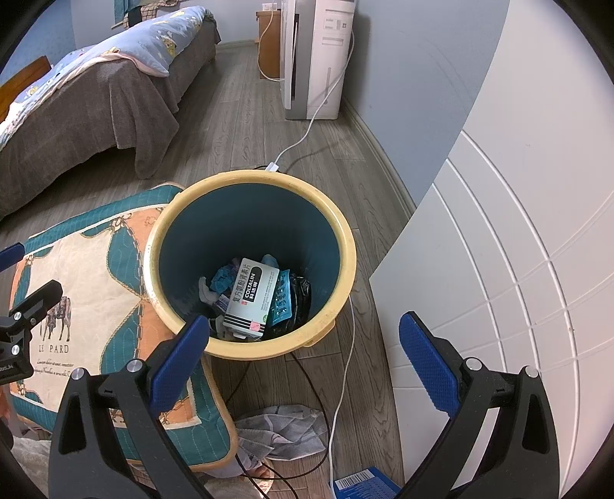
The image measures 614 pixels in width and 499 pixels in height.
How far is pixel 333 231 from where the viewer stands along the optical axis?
30.7 cm

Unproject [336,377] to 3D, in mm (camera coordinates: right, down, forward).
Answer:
(66, 256, 428)

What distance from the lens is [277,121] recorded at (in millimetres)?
895

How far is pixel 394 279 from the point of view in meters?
0.413

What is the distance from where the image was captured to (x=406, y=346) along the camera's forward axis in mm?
96

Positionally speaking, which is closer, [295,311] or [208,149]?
[295,311]

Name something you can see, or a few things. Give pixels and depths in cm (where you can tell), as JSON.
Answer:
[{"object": "blue blister pack", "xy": [282, 301], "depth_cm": 39.6}, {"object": "grey cloth", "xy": [276, 434], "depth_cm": 32.4}, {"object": "white appliance", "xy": [315, 58], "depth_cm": 66.5}, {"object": "white panelled door", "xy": [518, 250]}, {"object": "blue box", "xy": [361, 484]}, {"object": "yellow-rimmed teal trash bin", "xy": [347, 246], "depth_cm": 28.3}]

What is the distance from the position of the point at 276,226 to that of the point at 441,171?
270 mm

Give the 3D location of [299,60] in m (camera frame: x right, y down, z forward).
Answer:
(-0.017, -0.711, 0.671)

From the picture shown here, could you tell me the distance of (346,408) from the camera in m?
0.394

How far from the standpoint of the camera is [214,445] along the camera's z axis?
193mm

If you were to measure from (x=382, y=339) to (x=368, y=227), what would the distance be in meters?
0.303

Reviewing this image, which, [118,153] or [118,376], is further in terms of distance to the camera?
[118,153]

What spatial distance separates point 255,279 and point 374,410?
1.191 feet

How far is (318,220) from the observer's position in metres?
0.333

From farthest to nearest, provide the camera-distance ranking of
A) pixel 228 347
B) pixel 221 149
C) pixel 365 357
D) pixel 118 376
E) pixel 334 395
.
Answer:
pixel 221 149
pixel 365 357
pixel 334 395
pixel 228 347
pixel 118 376

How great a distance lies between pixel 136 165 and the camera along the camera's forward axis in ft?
2.149

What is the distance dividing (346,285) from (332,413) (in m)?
0.316
